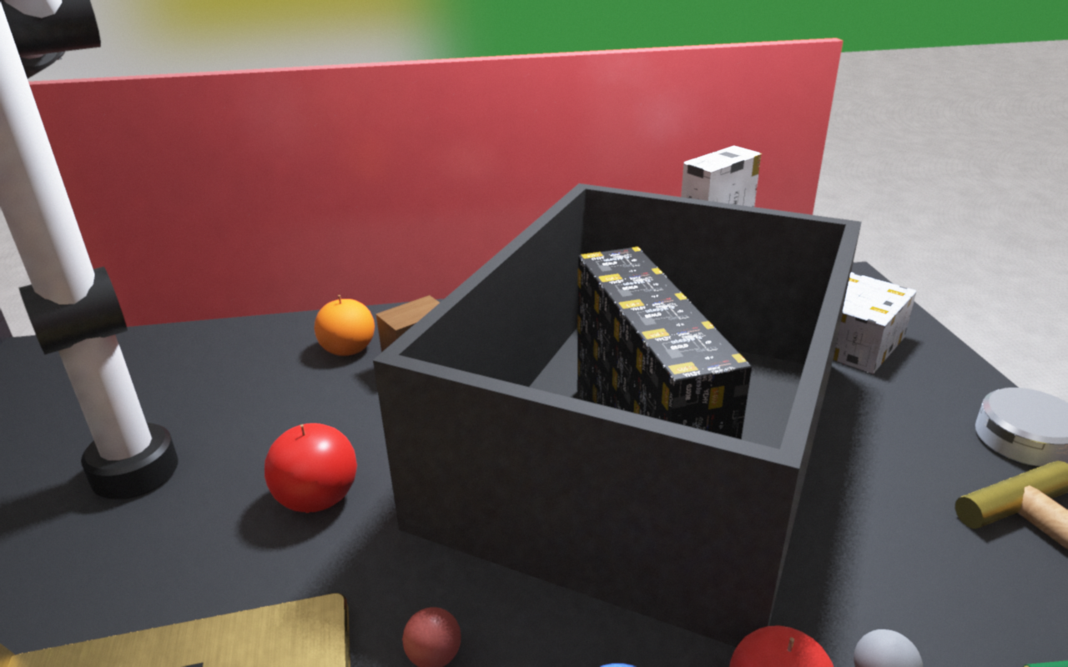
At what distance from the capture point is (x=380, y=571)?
2.001 feet

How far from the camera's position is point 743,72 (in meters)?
1.097

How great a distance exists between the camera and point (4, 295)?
2.375 meters

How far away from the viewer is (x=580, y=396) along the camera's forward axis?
0.803m

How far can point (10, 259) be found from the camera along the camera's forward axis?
102.48 inches

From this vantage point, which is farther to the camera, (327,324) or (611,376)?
(327,324)

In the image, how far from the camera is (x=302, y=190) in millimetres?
1090

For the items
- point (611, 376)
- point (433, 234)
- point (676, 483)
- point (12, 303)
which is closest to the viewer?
point (676, 483)

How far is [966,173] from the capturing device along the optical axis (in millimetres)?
3112

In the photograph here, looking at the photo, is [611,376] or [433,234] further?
[433,234]

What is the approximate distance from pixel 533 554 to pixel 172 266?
0.791 metres

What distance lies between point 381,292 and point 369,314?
31.9cm

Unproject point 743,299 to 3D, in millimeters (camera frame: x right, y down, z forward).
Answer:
(228, -37, 839)

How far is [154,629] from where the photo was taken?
21.78 inches

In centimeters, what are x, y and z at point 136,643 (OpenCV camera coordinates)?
(-28.0, 21.8, 54.3)

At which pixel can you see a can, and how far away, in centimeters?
[1025, 426], 69.3 centimeters

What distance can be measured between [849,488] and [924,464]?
84 millimetres

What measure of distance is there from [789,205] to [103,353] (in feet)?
3.215
